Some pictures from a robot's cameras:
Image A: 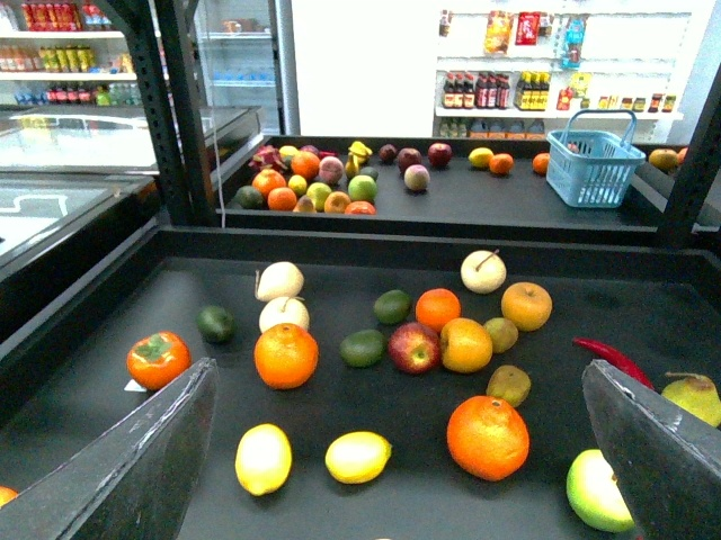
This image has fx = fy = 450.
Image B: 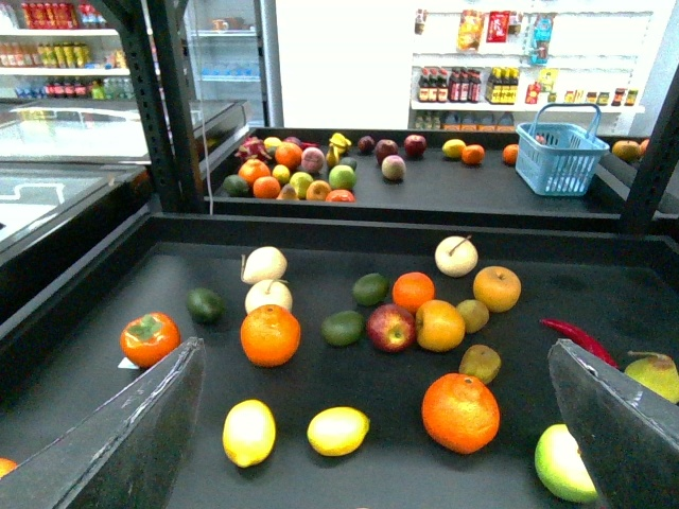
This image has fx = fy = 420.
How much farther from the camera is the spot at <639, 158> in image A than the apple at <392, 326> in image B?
0.494 m.
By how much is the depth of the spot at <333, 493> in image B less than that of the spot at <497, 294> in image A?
0.406 m.
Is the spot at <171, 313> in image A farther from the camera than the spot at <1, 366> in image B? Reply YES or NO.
YES.
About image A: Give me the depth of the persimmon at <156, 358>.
Approximately 0.670 m.
